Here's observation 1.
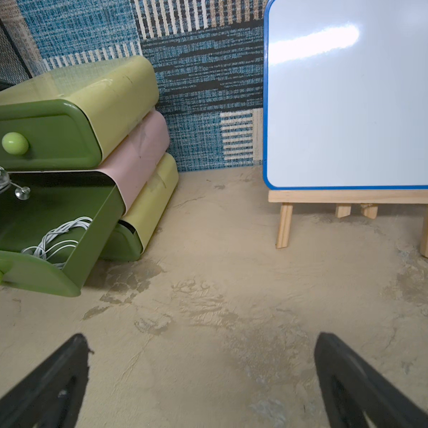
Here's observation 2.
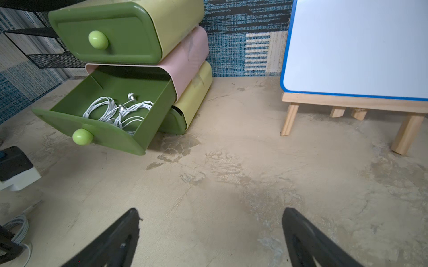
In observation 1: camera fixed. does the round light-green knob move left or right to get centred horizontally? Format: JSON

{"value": "right"}

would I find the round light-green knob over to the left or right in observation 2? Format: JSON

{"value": "left"}

